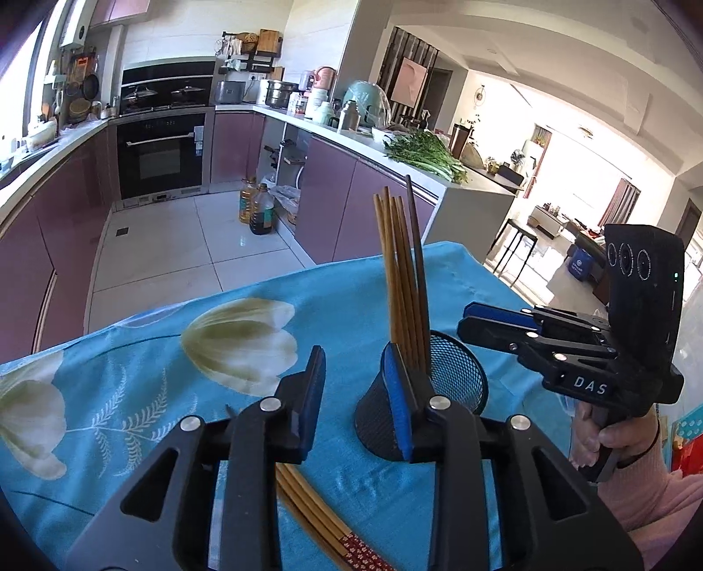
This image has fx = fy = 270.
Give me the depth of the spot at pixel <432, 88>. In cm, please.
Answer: The depth is 323.2 cm.
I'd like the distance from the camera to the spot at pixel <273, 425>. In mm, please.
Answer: 70 mm, roughly.
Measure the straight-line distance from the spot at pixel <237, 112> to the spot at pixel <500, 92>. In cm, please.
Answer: I'd say 468.0 cm.
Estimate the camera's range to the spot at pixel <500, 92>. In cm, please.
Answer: Maybe 356.6 cm.
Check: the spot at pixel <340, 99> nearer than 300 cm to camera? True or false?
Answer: true
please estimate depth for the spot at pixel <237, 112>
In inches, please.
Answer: It's 66.7 in away.
